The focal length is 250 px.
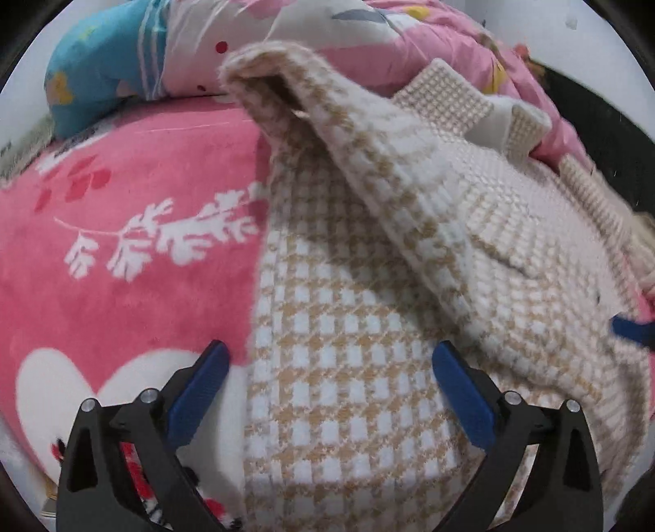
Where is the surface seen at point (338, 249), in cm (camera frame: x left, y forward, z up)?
(-0.6, 12.5, 1.3)

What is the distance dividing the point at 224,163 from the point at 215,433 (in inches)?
7.31

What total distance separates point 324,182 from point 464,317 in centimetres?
11.1

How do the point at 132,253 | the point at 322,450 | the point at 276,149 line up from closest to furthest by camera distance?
the point at 322,450
the point at 132,253
the point at 276,149

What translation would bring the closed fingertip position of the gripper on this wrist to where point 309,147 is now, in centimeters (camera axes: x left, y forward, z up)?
(1.1, 1.6, 11.6)

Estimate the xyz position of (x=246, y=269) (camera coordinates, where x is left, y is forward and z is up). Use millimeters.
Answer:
(42, 126, 3)

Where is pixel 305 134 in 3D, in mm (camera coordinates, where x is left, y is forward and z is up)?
(14, 140, 88)

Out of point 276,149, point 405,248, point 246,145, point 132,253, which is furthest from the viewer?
point 246,145

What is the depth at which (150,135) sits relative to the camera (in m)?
0.22

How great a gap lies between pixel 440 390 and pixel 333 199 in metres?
0.12

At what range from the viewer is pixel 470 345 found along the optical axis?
0.321 feet

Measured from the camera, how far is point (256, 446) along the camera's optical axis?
2.74 inches

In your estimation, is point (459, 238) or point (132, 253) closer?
point (459, 238)

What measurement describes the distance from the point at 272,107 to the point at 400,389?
0.16 m

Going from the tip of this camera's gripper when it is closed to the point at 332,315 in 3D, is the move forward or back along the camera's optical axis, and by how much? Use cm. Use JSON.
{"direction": "back", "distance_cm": 2.7}

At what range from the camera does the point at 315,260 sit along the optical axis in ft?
0.39

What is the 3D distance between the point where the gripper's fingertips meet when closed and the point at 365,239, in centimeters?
5.7

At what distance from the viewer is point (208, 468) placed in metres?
0.07

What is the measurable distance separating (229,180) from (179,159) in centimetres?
7.1

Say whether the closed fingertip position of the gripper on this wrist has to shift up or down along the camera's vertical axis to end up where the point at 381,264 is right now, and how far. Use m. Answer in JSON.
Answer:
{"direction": "up", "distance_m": 0.040}

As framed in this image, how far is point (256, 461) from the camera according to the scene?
0.218 feet

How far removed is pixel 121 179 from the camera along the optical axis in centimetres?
16.5

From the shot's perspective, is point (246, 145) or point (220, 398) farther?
point (246, 145)

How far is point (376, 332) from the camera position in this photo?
0.335 feet

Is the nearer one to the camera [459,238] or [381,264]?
[459,238]

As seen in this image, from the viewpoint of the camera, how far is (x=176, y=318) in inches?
4.07

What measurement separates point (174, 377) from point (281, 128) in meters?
0.14
